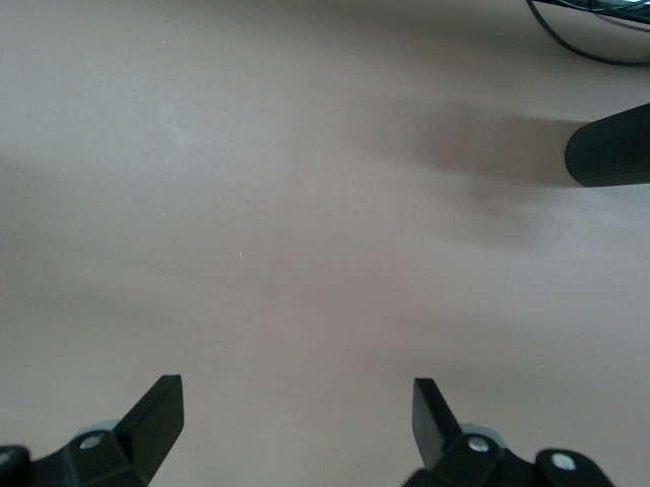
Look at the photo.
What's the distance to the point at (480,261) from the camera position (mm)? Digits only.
598
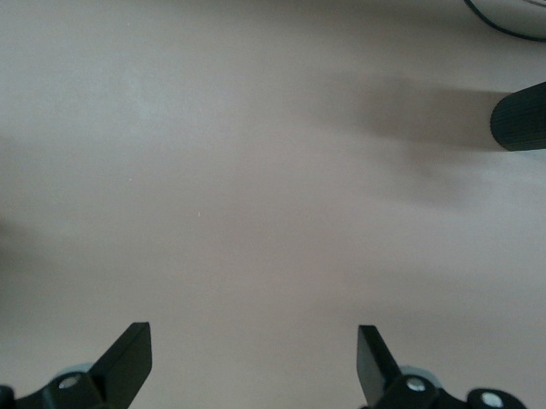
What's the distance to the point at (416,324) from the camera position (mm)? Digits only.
608
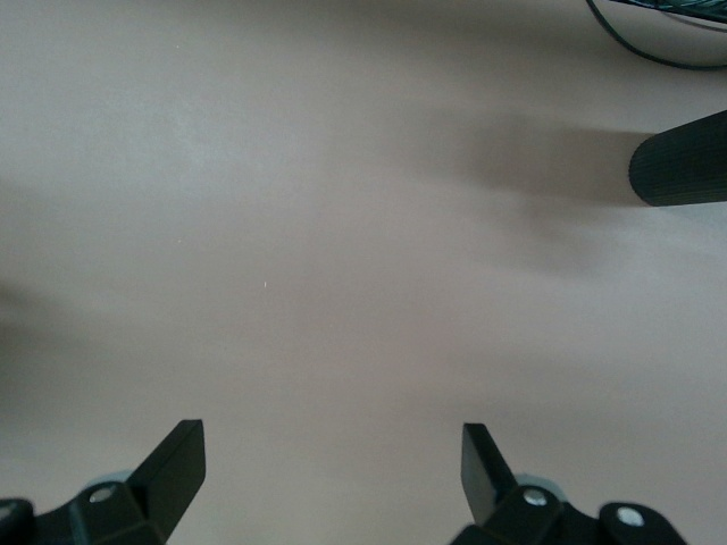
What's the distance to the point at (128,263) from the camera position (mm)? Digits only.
603
